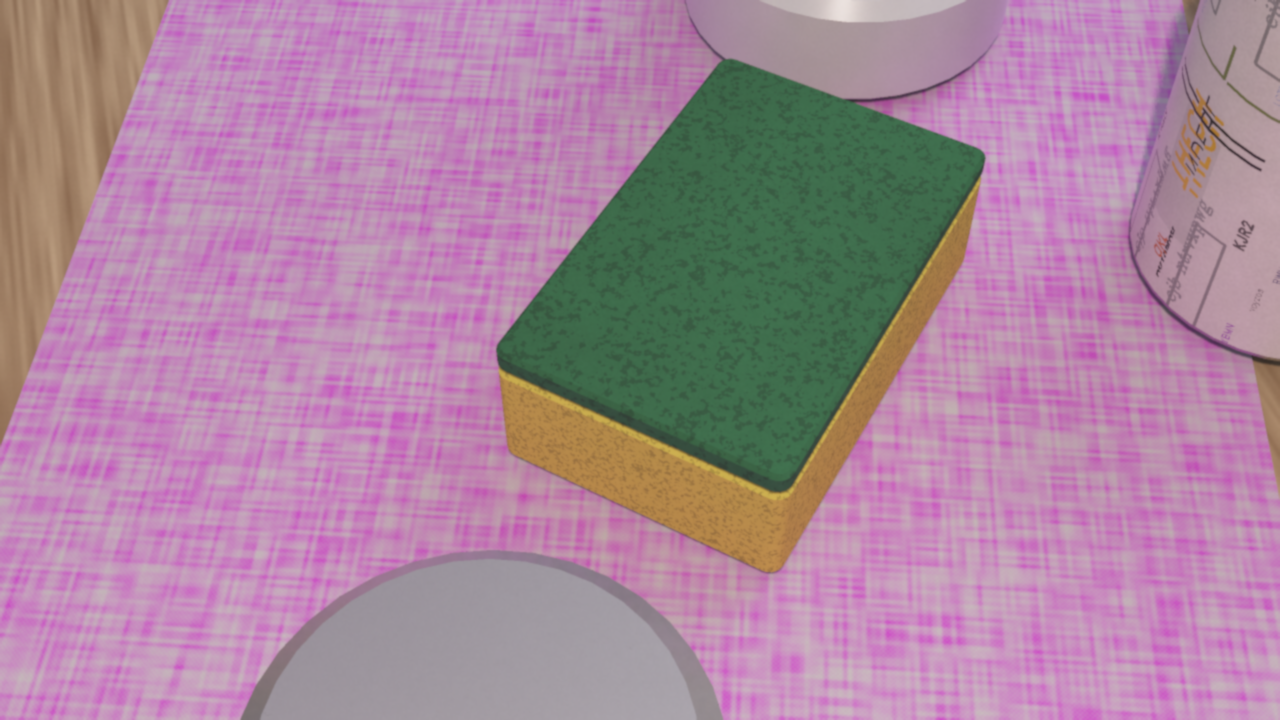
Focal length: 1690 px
Operator: How far does the sponge near (x=740, y=310) lie from the point of view of this shot?
Robot: 37.4 centimeters
Operator: How far does the spot at (x=622, y=596) lie from the point of view of this shot?
Robot: 23.4 centimeters
Operator: How far does the spot at (x=1248, y=659) lie from the point of view of this shot?
Robot: 36.3 centimeters
Operator: How far does the spot at (x=125, y=195) lie from the point of view of this shot?
Robot: 45.1 centimeters
Operator: How far does the spot at (x=1248, y=6) lie from the point of view of this shot?
Robot: 35.3 centimeters
Operator: How far does the spot at (x=559, y=603) lie from the point of view of this shot?
Robot: 23.2 centimeters
